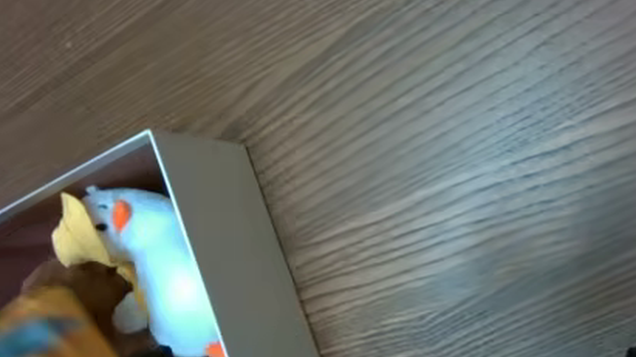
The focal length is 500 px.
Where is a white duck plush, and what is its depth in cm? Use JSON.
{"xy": [135, 217], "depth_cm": 30.9}
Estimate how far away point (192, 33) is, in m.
0.375
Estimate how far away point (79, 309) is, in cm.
26.8
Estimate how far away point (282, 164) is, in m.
0.350
